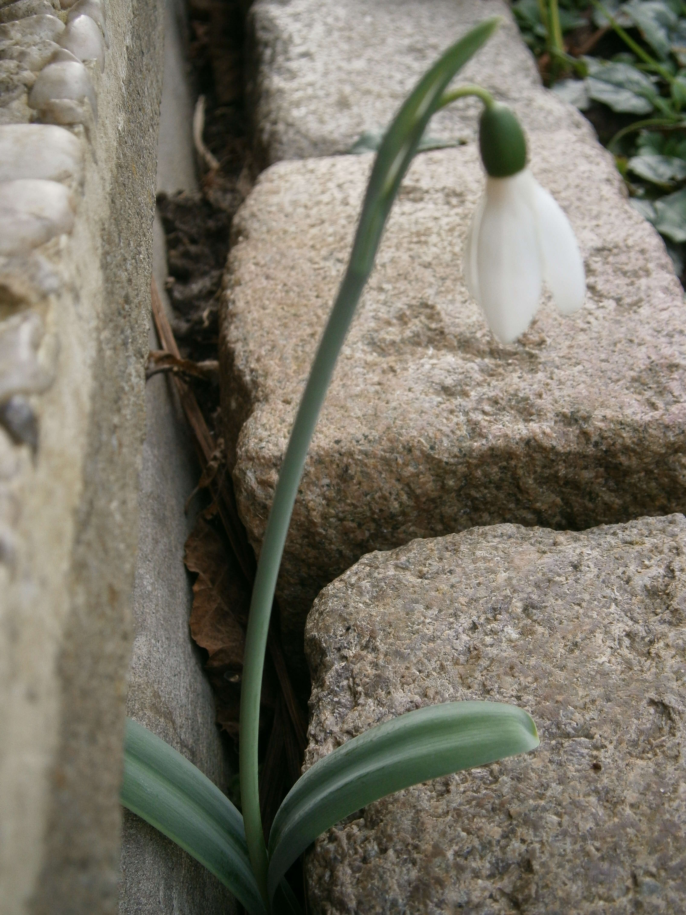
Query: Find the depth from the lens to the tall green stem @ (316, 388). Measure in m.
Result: 0.176 m
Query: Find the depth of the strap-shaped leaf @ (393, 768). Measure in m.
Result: 0.199 m
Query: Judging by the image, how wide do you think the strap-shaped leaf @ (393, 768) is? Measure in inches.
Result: 0.5 in
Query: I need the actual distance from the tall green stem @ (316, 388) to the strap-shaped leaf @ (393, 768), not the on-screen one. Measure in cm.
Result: 7.1 cm
